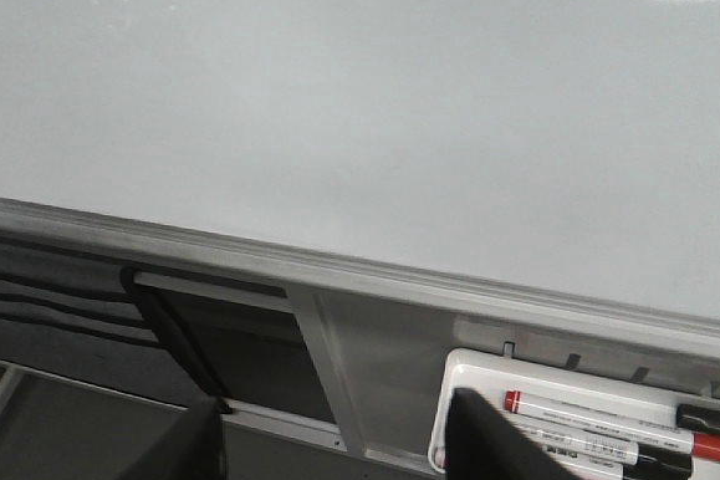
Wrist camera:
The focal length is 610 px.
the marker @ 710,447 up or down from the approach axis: down
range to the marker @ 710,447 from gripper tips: 34.8 cm
